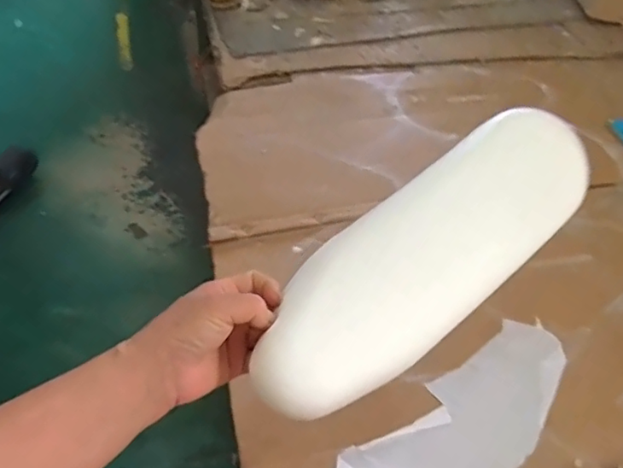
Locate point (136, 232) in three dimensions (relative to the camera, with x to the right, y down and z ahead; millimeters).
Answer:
(-517, -4, 1722)

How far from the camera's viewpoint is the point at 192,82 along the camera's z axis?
6.823ft

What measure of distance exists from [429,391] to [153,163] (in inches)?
60.02

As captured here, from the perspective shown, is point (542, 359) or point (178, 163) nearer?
point (542, 359)

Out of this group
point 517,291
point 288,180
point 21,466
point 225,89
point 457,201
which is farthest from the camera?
point 225,89

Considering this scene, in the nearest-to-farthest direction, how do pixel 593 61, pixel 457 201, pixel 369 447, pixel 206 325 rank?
1. pixel 206 325
2. pixel 457 201
3. pixel 369 447
4. pixel 593 61

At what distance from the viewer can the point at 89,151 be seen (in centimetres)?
186.3

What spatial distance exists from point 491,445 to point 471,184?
1.038ft

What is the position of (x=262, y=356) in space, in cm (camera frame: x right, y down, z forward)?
(-3.7, 9.1, 43.3)

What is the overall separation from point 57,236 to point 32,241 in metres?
0.078

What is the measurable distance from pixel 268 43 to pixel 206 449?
0.914 metres

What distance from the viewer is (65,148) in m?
1.837

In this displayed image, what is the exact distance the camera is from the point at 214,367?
0.441 metres

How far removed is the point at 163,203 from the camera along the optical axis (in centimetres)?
177.8

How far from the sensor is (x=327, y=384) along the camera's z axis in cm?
43.1

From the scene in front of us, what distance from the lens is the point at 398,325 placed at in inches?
17.85

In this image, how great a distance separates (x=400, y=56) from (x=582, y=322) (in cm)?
61.7

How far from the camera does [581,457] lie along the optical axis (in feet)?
2.054

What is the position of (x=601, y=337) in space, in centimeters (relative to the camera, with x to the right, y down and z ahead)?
(37.2, 13.3, 74.6)

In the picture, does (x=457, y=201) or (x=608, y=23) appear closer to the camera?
(x=457, y=201)

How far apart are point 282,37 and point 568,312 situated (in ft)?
2.408

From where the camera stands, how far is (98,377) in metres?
0.382
